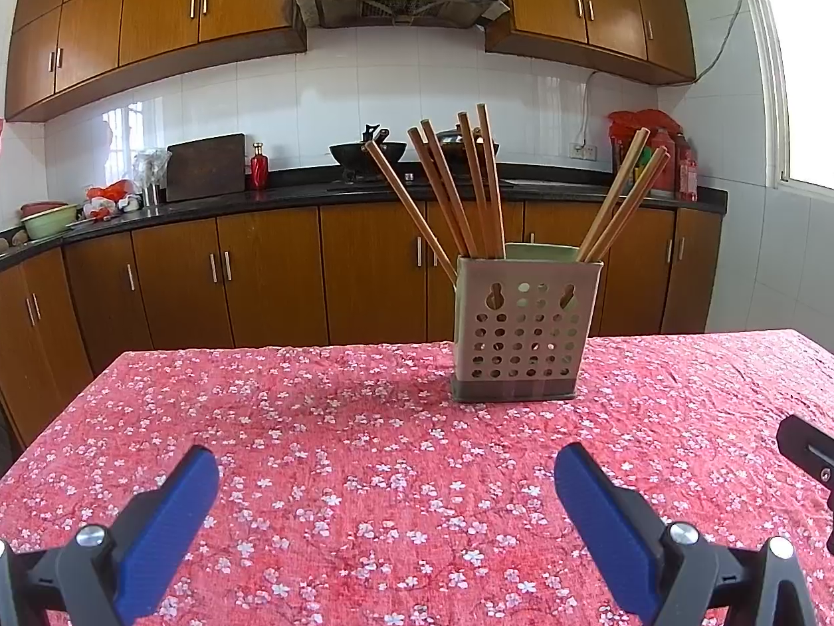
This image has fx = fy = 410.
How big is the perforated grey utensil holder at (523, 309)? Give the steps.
Real size ~ 15.8 cm
Edge pixels: (524, 401), (530, 244)
Apparent size = sqrt((530 - 524)**2 + (401 - 244)**2) = 157 px
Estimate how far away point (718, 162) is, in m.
1.446
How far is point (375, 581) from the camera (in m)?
0.214
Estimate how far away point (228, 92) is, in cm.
166.2
